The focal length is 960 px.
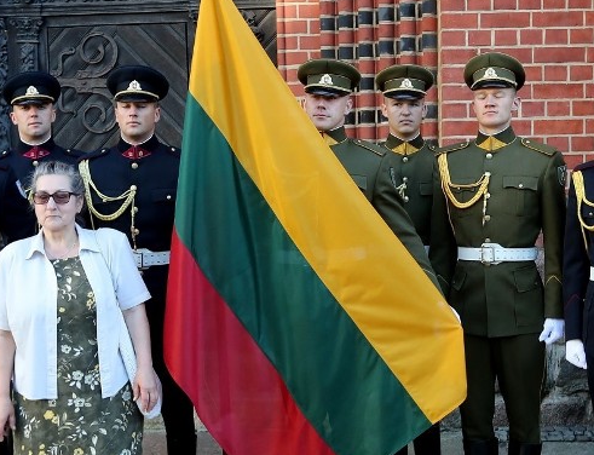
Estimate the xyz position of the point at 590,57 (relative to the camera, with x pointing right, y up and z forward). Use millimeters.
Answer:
(1646, 951, 5418)

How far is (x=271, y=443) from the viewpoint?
3.61 metres

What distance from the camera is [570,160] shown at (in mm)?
5458

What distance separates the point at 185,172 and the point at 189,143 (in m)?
0.11

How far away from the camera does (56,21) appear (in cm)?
650

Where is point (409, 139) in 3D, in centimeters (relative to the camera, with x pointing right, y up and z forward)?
(52, 41, 448)

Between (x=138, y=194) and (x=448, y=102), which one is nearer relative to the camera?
(x=138, y=194)

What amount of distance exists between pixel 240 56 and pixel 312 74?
482 mm

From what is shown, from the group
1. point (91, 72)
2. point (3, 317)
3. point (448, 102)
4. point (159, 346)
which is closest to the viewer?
point (3, 317)

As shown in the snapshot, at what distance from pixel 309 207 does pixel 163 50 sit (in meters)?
3.19

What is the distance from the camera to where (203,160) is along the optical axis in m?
3.62

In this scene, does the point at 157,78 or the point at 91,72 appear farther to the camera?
the point at 91,72

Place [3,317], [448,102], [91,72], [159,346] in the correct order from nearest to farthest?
[3,317]
[159,346]
[448,102]
[91,72]

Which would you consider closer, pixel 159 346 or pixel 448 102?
pixel 159 346

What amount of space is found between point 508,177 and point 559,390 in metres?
2.01

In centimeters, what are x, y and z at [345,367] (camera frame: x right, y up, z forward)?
(18, -53, 364)

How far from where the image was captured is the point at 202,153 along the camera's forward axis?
3622 millimetres

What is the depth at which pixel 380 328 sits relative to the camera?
12.0 ft

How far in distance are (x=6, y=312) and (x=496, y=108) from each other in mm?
2088

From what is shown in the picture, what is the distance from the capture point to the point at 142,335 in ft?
11.7

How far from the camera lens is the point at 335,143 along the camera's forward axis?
4.05 m

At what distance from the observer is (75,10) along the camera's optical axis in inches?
254

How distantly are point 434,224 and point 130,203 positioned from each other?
1.32 metres
